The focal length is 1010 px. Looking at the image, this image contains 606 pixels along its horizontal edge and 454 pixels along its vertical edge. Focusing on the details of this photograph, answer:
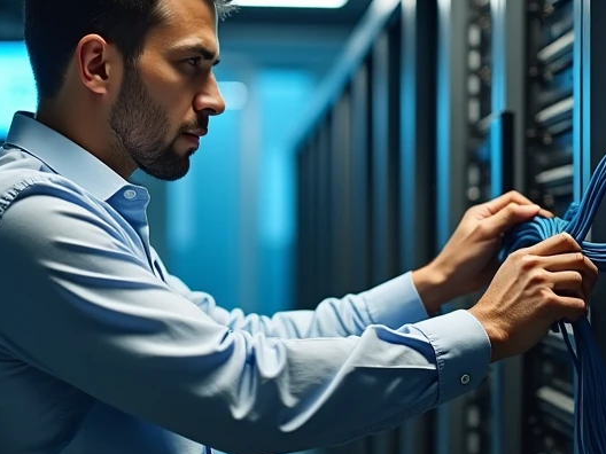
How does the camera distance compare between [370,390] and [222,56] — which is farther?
[222,56]

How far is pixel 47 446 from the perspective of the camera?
126 cm

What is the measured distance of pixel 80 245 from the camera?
115 centimetres

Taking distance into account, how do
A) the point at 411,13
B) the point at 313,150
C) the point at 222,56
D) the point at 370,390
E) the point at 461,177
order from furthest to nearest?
the point at 222,56 > the point at 313,150 > the point at 411,13 > the point at 461,177 > the point at 370,390

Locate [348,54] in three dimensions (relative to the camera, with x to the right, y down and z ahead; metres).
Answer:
(0.18, -0.67, 3.88)

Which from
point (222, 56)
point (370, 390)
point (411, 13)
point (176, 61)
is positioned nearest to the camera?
point (370, 390)

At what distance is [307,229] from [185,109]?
4.53m

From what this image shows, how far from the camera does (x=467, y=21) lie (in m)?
2.04

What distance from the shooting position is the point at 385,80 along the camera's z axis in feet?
9.73

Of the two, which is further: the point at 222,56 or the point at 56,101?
the point at 222,56

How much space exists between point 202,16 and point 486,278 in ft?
1.93

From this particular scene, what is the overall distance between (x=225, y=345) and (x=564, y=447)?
72 cm

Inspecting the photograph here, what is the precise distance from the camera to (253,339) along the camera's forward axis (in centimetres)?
121

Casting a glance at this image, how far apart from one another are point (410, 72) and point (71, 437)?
1.51 m

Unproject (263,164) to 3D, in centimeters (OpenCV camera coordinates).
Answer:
(-36, -58, 927)

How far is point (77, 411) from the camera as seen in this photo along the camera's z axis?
4.15ft

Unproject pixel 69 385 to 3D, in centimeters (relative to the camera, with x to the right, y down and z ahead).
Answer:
(-29, 20, 126)

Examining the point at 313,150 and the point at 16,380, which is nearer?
the point at 16,380

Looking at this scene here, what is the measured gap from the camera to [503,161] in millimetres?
1630

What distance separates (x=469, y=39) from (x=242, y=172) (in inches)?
262

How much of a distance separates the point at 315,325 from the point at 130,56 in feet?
2.04

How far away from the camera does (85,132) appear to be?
56.1 inches

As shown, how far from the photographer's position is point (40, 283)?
3.78 ft
